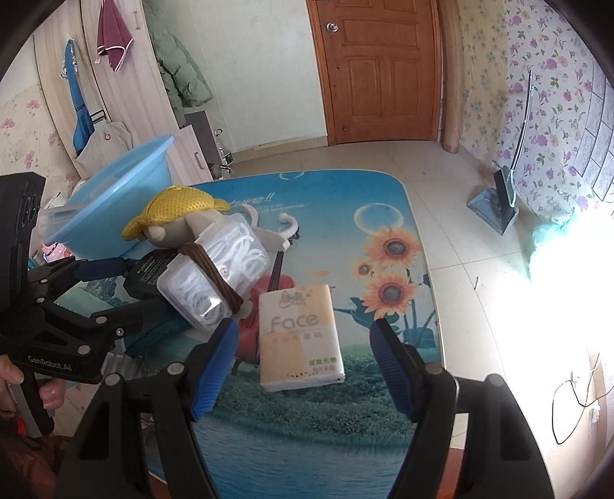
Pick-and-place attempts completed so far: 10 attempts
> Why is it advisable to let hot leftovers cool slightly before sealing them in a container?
Doing so reduces the steam trapped inside, which would otherwise condense and make the food soggy.
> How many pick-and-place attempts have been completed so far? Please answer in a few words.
10 attempts
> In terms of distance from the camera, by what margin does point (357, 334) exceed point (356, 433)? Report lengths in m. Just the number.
0.042
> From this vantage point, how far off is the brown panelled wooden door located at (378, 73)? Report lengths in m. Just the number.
1.102
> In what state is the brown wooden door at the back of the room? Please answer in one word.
Shut
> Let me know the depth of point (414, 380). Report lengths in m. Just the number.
0.065
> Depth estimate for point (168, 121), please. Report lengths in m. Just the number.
0.686
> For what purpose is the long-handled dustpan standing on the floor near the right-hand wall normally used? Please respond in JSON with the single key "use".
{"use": "collecting swept dust and debris"}
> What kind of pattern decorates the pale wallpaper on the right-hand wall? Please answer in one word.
Floral
